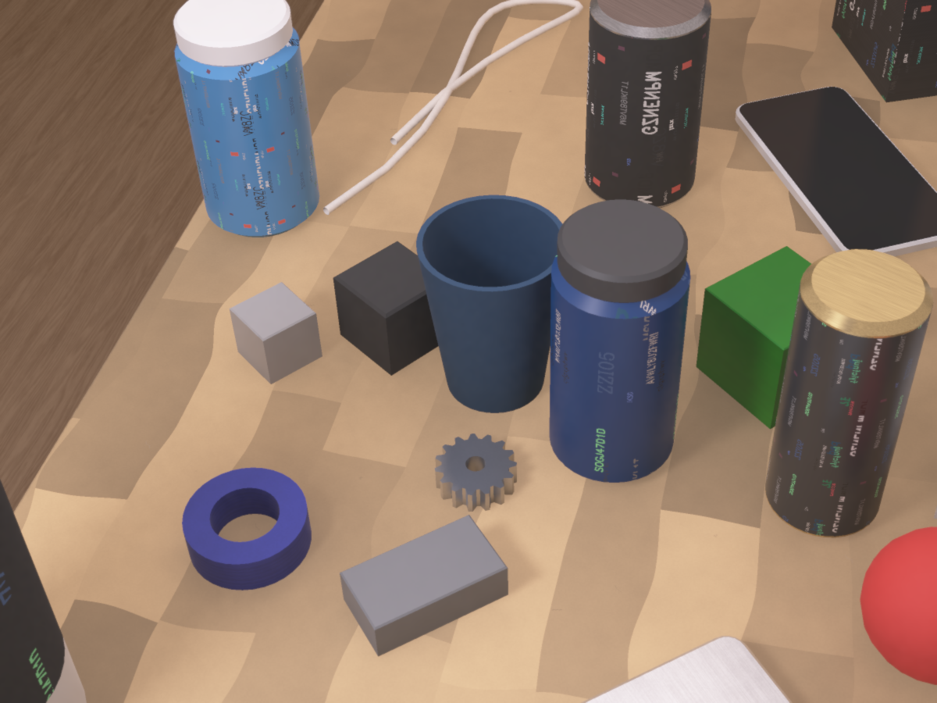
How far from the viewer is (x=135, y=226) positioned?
75.59 inches

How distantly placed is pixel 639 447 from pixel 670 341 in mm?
62

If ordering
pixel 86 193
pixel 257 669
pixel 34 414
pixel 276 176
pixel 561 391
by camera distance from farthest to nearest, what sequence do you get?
pixel 86 193 → pixel 34 414 → pixel 276 176 → pixel 561 391 → pixel 257 669

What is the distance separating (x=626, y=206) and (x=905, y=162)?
0.297 m

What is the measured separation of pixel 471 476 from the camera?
661mm

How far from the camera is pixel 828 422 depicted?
589mm

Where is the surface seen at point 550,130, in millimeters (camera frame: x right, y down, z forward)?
(52, -140, 885)

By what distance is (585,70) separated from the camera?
3.062 feet

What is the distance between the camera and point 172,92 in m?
2.158

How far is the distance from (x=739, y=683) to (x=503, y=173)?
1.251ft

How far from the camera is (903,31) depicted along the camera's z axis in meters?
0.859

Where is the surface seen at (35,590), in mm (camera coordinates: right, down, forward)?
(-164, 90, 528)

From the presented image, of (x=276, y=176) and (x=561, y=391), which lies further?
(x=276, y=176)

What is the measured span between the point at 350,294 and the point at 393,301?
2.5 centimetres

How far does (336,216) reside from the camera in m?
0.828

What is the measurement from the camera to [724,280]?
0.692 meters

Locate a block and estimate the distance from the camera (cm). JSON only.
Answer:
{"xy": [424, 584], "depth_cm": 60.5}

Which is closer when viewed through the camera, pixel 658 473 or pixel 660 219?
pixel 660 219
